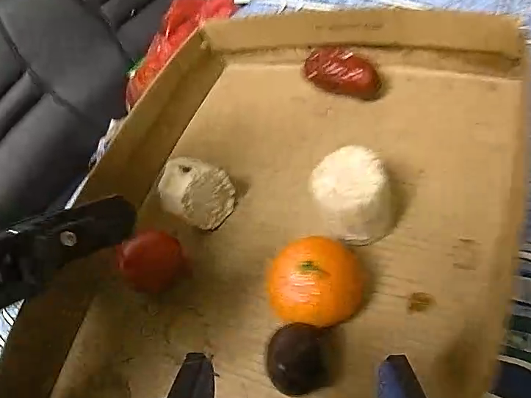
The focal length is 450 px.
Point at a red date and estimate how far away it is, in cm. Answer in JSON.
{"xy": [334, 70], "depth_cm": 22.6}
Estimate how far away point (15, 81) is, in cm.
82.2
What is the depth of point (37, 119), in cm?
87.0
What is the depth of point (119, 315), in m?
0.221
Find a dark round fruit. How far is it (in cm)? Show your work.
Pixel: (297, 368)
Edges: (294, 323), (298, 395)
Span in pixels = sqrt((298 - 294)**2 + (395 - 323)**2) = 72 px
Physical span ~ 2.7 cm
Depth = focal length * physical span / span in pixels = 450 * 2.7 / 72 = 16.9 cm
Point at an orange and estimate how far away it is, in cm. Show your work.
Pixel: (313, 279)
Edges: (266, 281), (363, 281)
Span in pixels = 363 - 266 = 97 px
Physical span ~ 3.7 cm
Depth = focal length * physical span / span in pixels = 450 * 3.7 / 97 = 17.2 cm
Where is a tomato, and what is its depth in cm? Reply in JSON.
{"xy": [150, 259], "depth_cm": 20.2}
